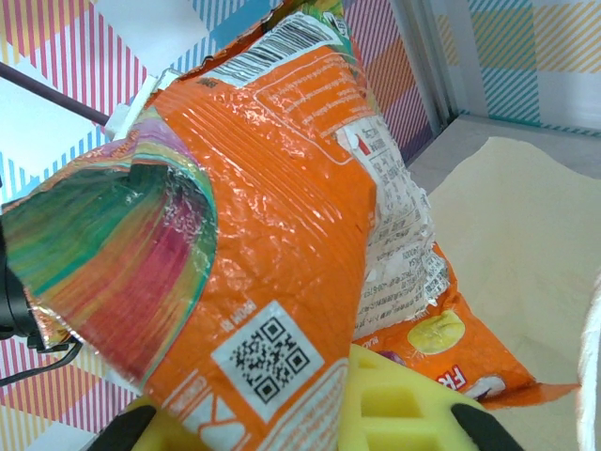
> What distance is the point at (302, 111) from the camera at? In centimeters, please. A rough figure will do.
7 centimeters
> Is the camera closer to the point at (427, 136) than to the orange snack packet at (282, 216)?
no
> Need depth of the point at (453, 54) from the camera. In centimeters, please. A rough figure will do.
59 centimeters
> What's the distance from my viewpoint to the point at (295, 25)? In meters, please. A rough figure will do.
0.09 meters
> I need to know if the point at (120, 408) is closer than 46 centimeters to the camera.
no
